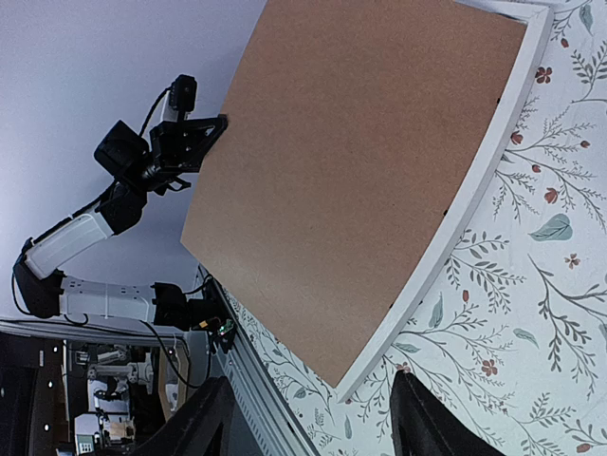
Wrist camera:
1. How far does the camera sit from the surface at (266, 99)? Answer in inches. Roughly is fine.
14 in
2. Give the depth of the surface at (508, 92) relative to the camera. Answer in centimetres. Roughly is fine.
21 cm
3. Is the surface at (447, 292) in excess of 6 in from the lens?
Yes
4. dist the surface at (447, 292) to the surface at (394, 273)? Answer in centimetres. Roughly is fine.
5 cm
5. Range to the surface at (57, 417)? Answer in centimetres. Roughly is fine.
278 cm
